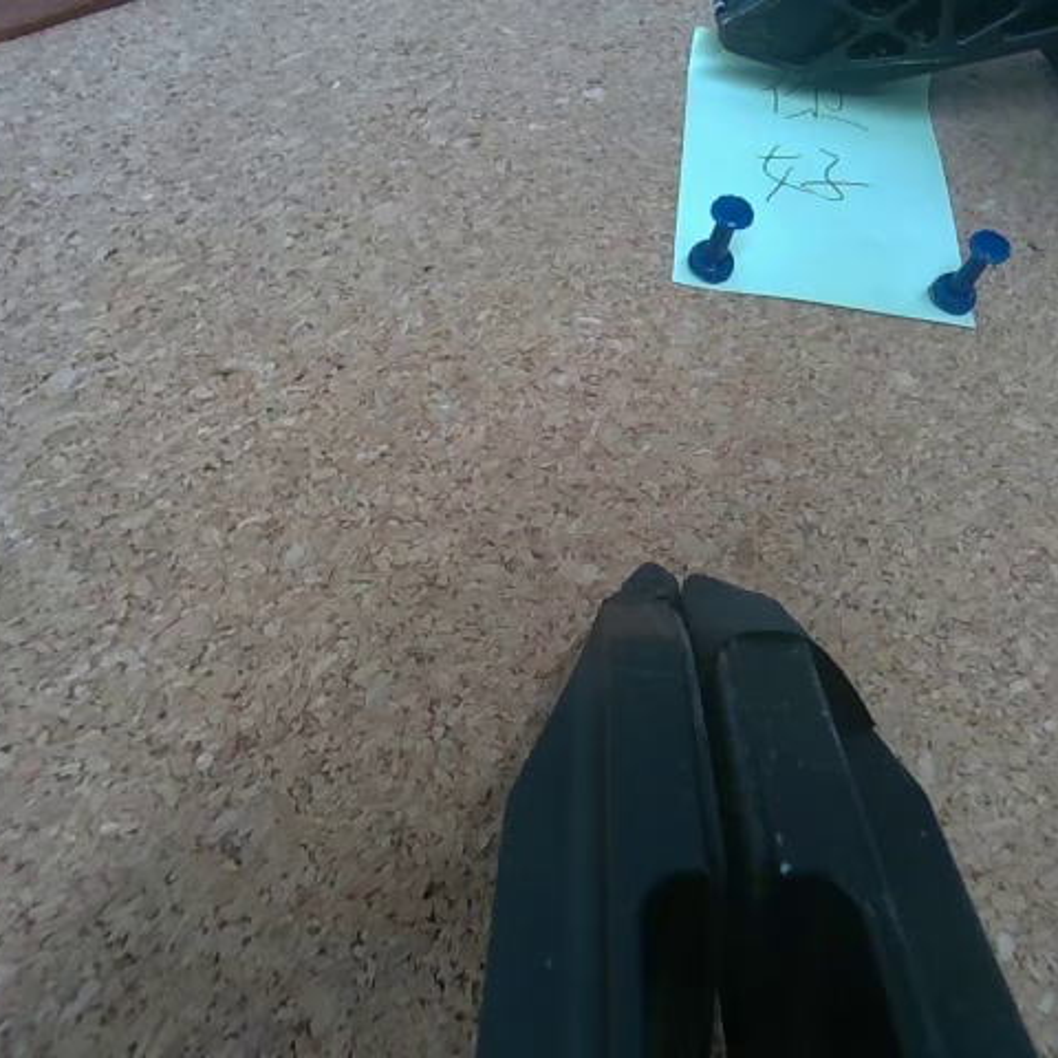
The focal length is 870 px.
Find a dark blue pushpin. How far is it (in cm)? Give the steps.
Position in the image: (732, 214)
Endpoints: (703, 278), (741, 198)
Size in the image = sqrt((741 - 703)**2 + (278 - 198)**2) = 89 px
True size ~ 1.4 cm
Distance = focal length * true size / size in the image = 870 * 1.4 / 89 = 13.7 cm
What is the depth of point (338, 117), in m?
0.155
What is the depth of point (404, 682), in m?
0.100
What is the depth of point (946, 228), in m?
0.158
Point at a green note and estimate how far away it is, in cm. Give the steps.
Position in the image: (840, 177)
Endpoints: (685, 155), (947, 194)
Size in the image = sqrt((947 - 685)**2 + (194 - 155)**2) = 265 px
True size ~ 5.1 cm
Distance = focal length * true size / size in the image = 870 * 5.1 / 265 = 16.7 cm
